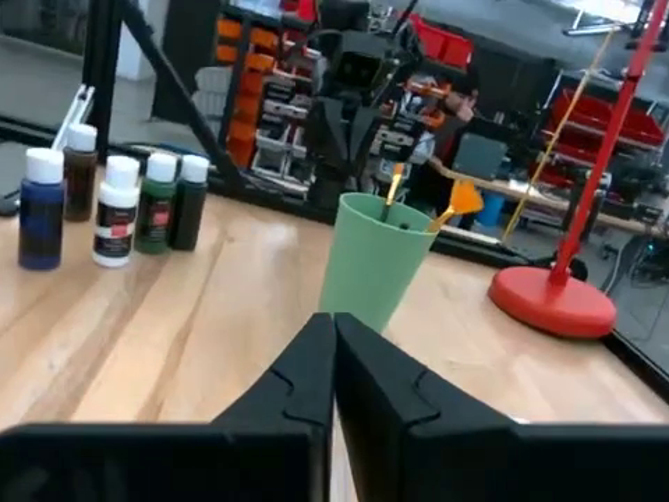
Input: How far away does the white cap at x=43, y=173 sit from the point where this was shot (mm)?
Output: 355 millimetres
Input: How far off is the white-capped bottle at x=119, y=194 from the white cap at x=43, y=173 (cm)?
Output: 6.1 centimetres
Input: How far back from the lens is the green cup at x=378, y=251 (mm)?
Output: 358 millimetres
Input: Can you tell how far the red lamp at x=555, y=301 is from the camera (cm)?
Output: 55.1 centimetres
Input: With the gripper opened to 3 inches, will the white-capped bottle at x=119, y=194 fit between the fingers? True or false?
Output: True
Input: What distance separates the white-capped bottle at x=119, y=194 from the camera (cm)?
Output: 39.4 centimetres
